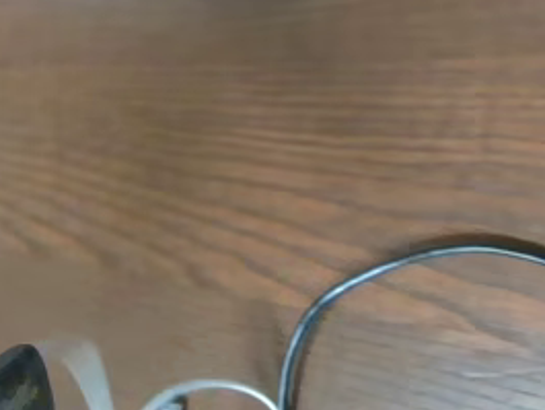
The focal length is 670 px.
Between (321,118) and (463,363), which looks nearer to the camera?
(463,363)

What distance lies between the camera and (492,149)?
287mm

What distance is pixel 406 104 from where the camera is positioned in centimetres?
31.8

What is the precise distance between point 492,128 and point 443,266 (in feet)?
0.21

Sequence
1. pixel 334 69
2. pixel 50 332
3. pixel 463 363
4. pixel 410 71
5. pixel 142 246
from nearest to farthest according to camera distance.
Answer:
pixel 463 363, pixel 410 71, pixel 334 69, pixel 142 246, pixel 50 332

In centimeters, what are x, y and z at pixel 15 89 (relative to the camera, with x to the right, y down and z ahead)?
(-20.5, -9.3, 55.2)

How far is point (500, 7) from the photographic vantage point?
0.29 meters

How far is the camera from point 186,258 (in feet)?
1.33

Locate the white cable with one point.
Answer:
(208, 384)

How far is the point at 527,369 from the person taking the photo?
0.27 m

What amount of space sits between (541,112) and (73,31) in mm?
364

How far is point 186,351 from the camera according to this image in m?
0.40

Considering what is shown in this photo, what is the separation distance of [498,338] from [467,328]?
1.4cm

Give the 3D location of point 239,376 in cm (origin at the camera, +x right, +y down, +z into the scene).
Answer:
(-1.6, 9.1, 36.8)

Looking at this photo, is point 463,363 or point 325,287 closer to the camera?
point 463,363

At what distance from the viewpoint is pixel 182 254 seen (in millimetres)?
406

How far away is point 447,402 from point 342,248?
0.09 metres

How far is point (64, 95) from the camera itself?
0.51 meters
